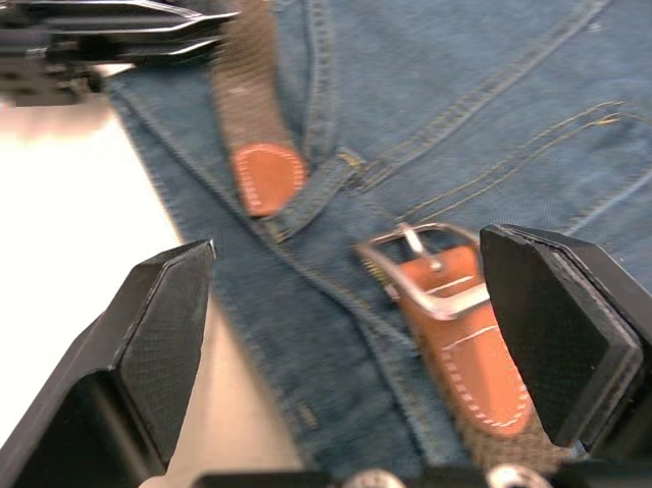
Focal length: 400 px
camera range to the surface at (367, 65) (cm)	20.3
camera-to-buckle at (421, 260) distance (cm)	13.5
dist the buckle at (421, 260) to the surface at (589, 258) (cm)	6.6
